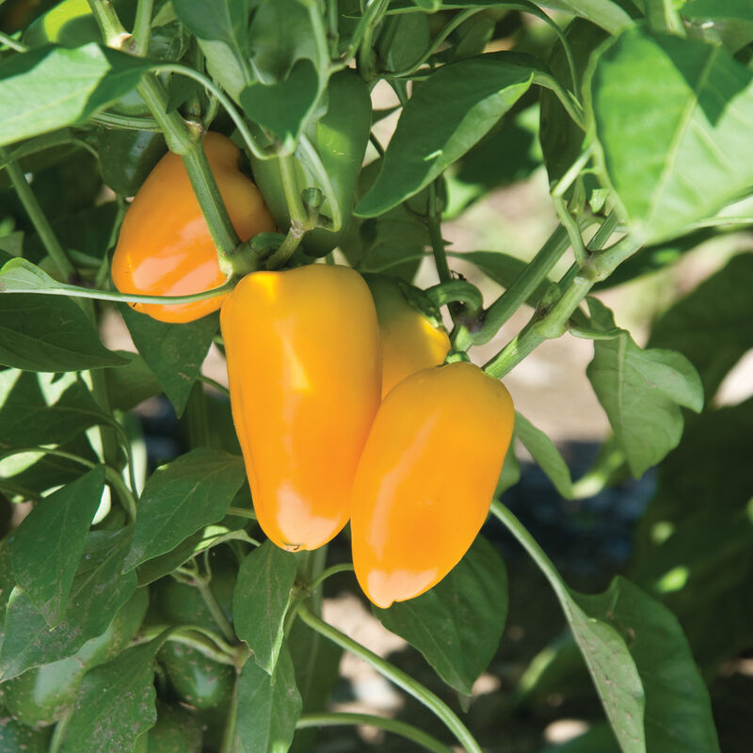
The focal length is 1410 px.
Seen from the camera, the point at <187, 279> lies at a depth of 0.483 m.
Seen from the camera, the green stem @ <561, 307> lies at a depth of 0.466 m.
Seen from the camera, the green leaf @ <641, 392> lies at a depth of 0.545 m.
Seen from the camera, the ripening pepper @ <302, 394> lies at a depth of 0.459 m.
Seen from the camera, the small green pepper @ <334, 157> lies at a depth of 0.452 m.
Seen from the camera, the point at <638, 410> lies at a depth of 0.555 m.
